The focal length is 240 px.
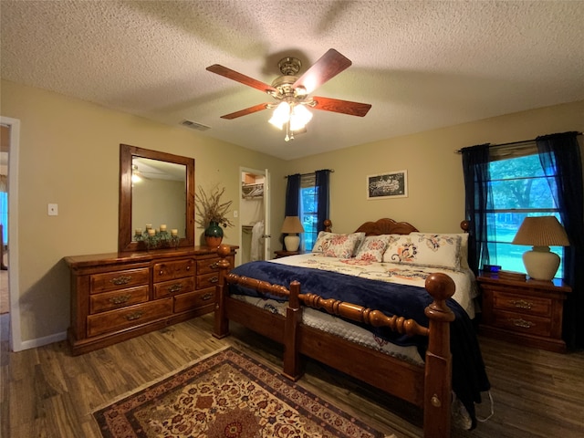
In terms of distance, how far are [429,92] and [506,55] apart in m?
0.58

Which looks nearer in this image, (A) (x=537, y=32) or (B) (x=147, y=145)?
(A) (x=537, y=32)

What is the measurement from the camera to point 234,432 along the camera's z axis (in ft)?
4.28

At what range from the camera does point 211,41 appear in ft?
5.25

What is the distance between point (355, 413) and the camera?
4.67 feet

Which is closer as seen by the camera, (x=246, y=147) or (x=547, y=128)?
(x=547, y=128)

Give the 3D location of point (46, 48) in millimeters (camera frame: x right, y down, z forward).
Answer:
(-1734, -1200, 1668)

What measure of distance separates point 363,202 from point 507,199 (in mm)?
1668

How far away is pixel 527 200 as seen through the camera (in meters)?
2.54

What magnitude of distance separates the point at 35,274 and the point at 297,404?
2.57m

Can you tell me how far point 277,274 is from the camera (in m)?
2.04

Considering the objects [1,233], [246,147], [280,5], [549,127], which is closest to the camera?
[280,5]

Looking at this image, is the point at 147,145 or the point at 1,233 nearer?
the point at 147,145

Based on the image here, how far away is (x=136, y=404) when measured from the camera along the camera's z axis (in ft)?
4.88

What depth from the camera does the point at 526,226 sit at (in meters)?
2.25

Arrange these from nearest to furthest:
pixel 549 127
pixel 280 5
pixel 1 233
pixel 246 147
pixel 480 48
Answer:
1. pixel 280 5
2. pixel 480 48
3. pixel 549 127
4. pixel 246 147
5. pixel 1 233

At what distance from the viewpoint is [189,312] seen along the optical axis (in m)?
2.75

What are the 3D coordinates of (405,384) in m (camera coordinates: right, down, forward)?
(0.61, 0.89, 1.28)

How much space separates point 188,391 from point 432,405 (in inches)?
58.5

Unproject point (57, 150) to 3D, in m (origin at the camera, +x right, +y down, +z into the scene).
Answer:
(-2.27, -0.66, 2.28)

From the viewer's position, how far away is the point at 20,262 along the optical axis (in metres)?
2.10

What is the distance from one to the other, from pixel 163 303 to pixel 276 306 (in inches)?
55.0

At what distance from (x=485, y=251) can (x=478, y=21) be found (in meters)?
2.25
